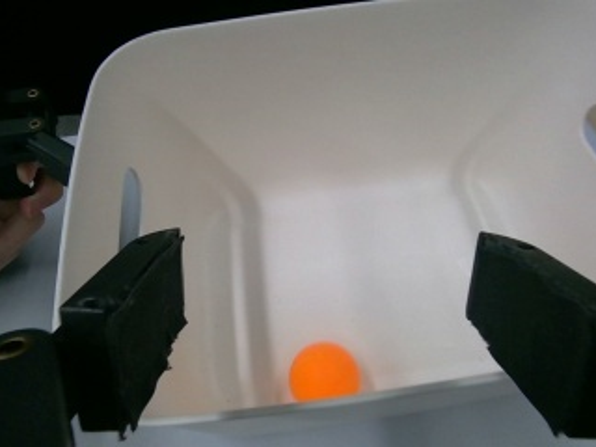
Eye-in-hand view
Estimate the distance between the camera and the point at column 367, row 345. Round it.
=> Approximately 10 inches.
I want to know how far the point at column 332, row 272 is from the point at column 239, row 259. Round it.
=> Approximately 3 inches.
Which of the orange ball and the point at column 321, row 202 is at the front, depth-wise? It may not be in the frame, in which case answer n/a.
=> The orange ball.
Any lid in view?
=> No.
